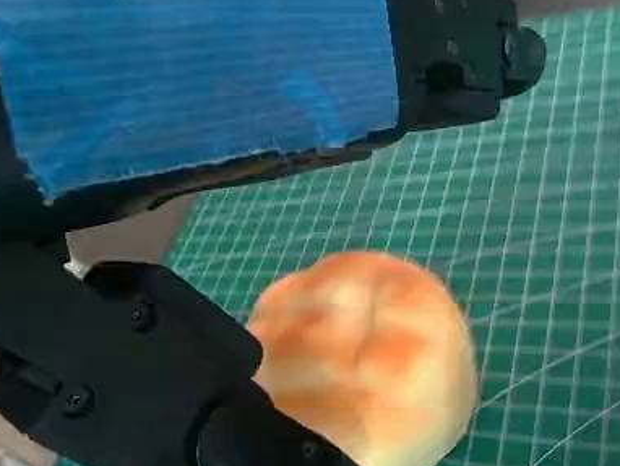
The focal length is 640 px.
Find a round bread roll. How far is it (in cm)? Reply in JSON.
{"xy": [364, 336], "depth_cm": 17.6}
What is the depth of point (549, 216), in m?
0.232
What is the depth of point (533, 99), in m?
0.271
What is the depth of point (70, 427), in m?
0.077
